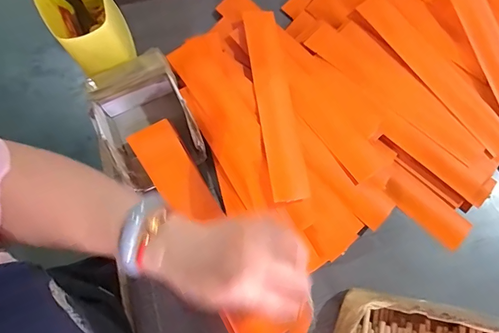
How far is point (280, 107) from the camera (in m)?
0.47
